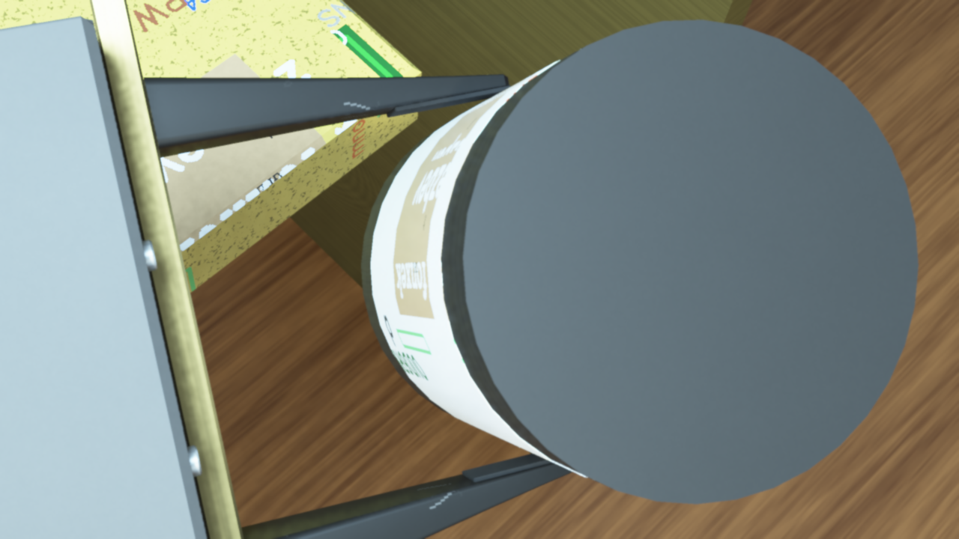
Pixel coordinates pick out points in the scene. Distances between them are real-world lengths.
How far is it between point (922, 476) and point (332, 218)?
53.0cm

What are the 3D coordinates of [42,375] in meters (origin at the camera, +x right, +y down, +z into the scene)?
(-0.067, 0.016, 0.212)

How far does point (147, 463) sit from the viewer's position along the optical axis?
0.215 metres

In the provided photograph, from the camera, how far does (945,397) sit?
1172 millimetres

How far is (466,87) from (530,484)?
72mm

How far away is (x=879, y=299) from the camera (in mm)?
196

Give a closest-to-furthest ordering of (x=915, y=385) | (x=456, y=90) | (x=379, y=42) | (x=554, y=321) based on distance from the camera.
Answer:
(x=554, y=321) < (x=456, y=90) < (x=379, y=42) < (x=915, y=385)

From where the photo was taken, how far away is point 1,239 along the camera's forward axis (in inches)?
8.30

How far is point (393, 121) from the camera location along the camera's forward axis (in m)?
0.432

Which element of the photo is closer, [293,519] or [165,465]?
[165,465]

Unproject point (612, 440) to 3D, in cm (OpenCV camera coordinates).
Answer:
(1.8, 2.3, 18.7)

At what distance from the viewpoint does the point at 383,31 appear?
2.746ft

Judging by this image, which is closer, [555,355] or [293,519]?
[555,355]

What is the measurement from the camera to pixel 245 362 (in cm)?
112.9

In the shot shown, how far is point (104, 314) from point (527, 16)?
516mm

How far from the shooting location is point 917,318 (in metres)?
1.204

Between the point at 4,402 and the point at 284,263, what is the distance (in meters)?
0.967
